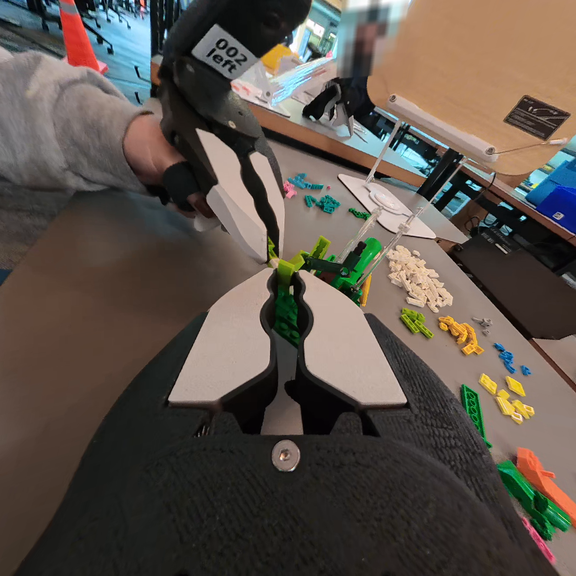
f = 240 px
Q1. Estimate the camera's range to the surface at (466, 96). In inches, please. Number only.
A1. 16.0

Q2. distance from camera to the surface at (109, 182)? In inches, please. Number only.
A2. 8.5

Q3. What's the depth of the surface at (265, 461) in this frame? In inches, please. Number only.
A3. 1.9

